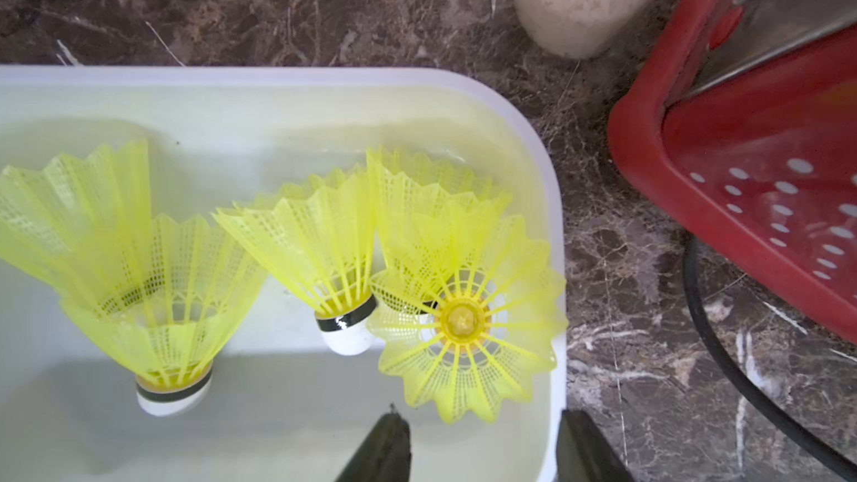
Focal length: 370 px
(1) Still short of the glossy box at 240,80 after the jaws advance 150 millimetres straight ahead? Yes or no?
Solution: No.
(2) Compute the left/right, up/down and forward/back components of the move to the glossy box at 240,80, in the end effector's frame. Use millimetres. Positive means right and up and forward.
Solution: -82, 71, 66
